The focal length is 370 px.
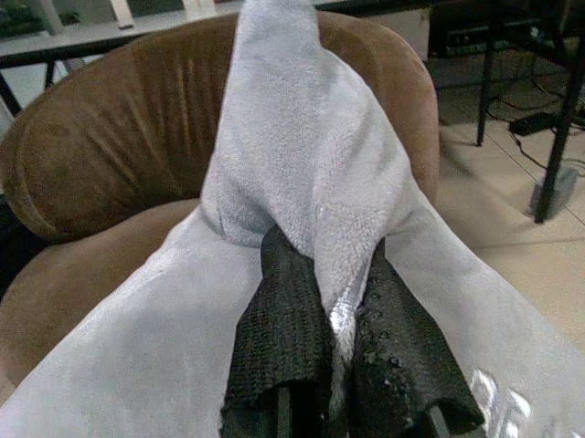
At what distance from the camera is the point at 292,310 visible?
0.063 meters

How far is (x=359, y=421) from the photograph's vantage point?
5.9cm

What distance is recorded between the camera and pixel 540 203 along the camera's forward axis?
1.145 meters

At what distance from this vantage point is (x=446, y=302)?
10.5 cm

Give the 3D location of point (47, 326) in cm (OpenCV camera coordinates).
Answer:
(-38.8, 17.7, 59.4)

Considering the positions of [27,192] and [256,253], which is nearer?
[256,253]

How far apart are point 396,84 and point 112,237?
633 mm

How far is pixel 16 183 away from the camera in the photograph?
752mm

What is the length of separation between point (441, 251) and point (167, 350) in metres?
0.085

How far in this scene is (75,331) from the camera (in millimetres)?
109

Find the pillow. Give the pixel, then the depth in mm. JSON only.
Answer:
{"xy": [302, 182], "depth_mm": 87}

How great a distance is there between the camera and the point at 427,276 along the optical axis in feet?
0.351

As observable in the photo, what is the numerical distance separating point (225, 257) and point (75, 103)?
2.791 ft

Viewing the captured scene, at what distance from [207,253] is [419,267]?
2.53 inches

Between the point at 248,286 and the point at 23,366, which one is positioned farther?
the point at 23,366

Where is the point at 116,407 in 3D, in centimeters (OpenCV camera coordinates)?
(-4.2, 4.6, 8.9)

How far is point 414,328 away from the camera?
0.062m

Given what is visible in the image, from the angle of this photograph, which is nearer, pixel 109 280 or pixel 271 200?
pixel 271 200
